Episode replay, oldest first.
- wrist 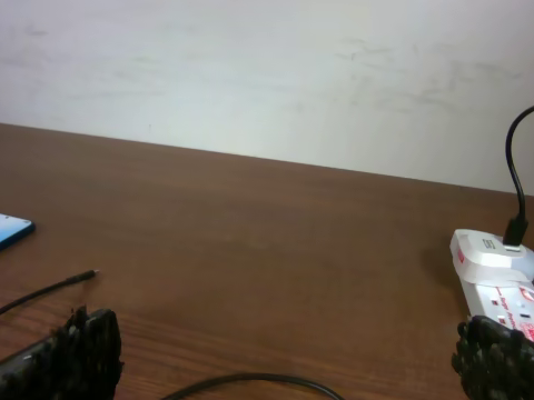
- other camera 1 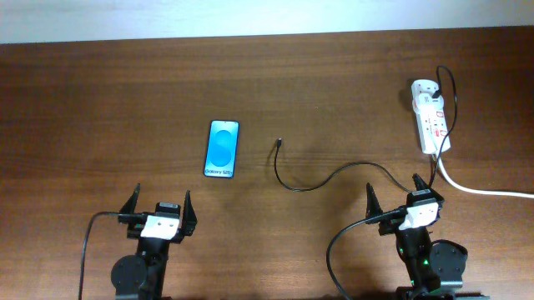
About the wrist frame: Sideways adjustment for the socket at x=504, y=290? 19.5 cm right or so.
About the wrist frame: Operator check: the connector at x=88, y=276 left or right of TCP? I'd say left.
